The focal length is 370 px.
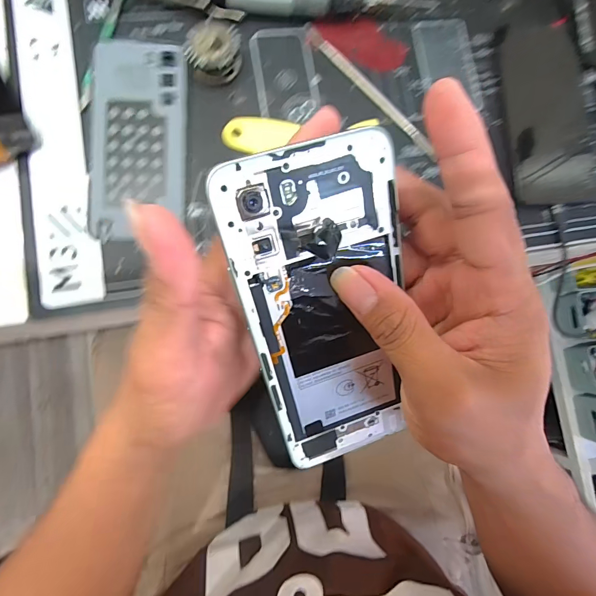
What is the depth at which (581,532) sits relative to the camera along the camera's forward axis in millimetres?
209

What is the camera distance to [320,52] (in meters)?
0.311

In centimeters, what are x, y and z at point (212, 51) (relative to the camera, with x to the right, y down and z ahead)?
(-6.5, -18.8, 28.0)

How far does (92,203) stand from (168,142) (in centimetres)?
7.4

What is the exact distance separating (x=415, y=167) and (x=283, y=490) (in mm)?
394

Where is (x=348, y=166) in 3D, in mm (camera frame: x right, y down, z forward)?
(20, -52, 146)

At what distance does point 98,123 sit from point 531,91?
56.3cm

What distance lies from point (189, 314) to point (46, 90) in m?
0.274

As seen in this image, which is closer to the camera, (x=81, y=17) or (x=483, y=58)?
(x=81, y=17)

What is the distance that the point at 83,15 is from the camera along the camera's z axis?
0.295 meters

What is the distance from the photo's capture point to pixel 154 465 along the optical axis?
202 millimetres

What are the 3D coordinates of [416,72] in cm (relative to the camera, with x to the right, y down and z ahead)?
(10.3, -19.6, 32.0)

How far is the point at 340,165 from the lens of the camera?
0.145 meters

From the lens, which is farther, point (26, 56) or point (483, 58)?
point (483, 58)

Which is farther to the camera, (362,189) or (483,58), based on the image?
(483,58)

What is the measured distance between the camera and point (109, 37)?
29.4 cm

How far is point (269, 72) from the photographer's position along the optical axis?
12.09 inches

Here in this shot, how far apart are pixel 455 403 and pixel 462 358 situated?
1.9cm

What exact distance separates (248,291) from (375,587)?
0.220m

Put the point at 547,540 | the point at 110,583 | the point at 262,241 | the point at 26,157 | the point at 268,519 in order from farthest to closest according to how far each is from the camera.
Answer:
the point at 268,519 → the point at 26,157 → the point at 110,583 → the point at 547,540 → the point at 262,241

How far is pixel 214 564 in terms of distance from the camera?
295 mm

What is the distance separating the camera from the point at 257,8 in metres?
0.296

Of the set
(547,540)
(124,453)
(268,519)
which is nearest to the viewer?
(124,453)
